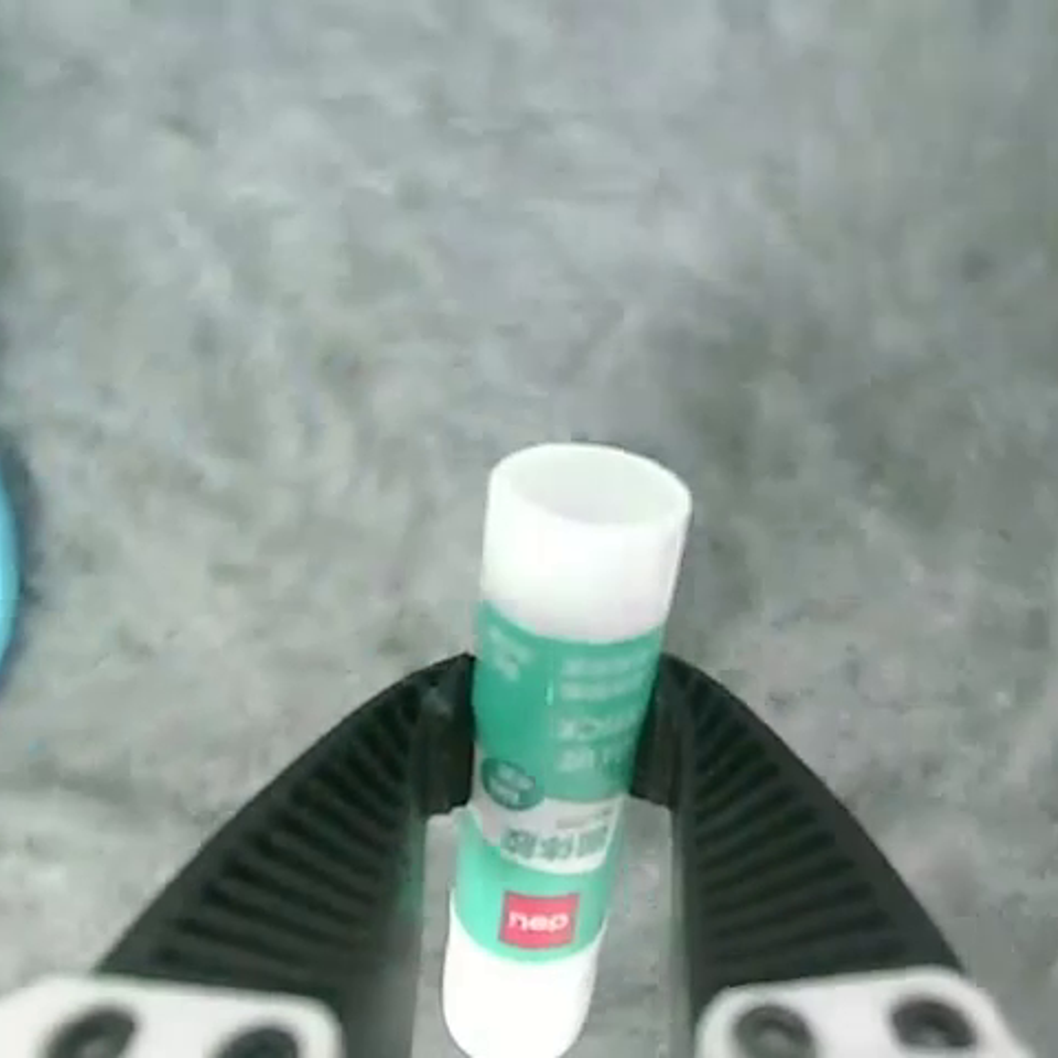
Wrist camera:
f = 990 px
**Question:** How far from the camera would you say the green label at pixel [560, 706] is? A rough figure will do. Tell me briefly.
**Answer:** In camera coordinates, the green label at pixel [560, 706] has a depth of 5 inches.

